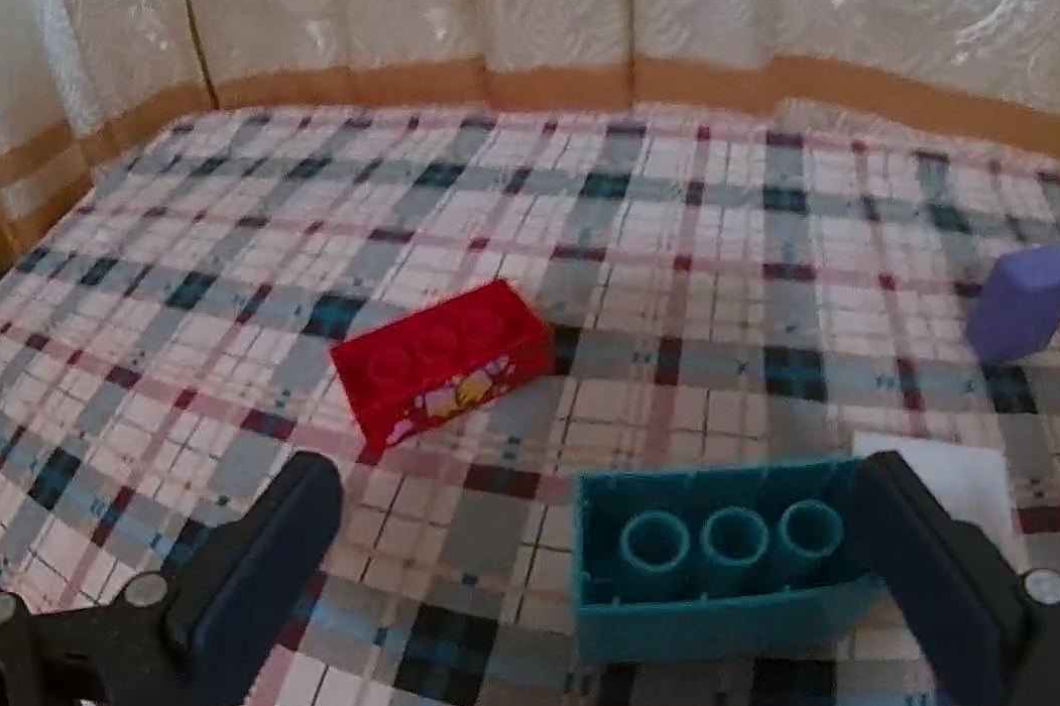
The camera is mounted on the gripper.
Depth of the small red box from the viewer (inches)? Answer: 7.2 in or so.
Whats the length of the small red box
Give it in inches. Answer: Looks like 2.5 in.
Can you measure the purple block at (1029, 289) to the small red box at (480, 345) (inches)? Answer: Around 7.2 in, point to point.
